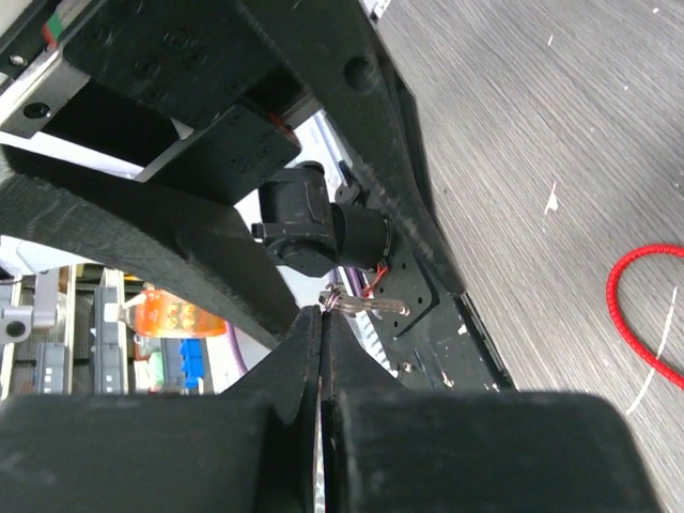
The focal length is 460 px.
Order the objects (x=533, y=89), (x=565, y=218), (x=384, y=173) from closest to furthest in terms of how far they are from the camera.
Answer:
(x=384, y=173) < (x=565, y=218) < (x=533, y=89)

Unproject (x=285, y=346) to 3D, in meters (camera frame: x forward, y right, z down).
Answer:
(0.105, -0.013, 0.021)

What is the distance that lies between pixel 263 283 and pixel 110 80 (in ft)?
0.28

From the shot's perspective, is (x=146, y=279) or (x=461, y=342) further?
(x=461, y=342)

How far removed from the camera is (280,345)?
4.20 inches

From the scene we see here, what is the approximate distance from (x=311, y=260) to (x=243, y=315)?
0.831 ft

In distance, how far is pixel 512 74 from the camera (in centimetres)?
36.7

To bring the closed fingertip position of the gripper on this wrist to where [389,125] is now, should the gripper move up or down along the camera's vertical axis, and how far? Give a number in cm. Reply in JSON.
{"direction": "up", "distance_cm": 5.4}

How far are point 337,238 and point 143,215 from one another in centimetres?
30.7

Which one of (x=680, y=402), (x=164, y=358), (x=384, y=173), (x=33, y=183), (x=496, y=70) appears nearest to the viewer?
(x=33, y=183)

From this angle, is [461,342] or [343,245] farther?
[343,245]

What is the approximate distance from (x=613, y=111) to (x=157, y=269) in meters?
0.30

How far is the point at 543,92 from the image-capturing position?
0.34 m

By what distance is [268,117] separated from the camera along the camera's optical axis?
0.14 metres

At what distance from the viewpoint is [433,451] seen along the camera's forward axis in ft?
0.10

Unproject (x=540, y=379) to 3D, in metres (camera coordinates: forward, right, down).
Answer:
(0.326, 0.139, 0.087)

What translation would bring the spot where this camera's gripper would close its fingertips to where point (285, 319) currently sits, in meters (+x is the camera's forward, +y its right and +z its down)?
(0.017, -0.013, 0.003)

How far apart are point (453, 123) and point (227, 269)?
323 millimetres

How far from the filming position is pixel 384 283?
466 mm

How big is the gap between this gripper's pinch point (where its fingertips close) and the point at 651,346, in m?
0.22

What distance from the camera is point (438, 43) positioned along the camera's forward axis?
1.447ft

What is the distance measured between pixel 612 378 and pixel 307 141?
1.509 feet

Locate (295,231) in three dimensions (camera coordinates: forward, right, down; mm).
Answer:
(377, -38, -20)

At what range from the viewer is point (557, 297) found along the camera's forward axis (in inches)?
12.62

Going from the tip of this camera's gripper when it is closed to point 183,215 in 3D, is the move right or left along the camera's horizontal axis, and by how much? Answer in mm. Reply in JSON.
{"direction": "left", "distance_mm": 44}

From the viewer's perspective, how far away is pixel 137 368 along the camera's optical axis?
3.59 metres
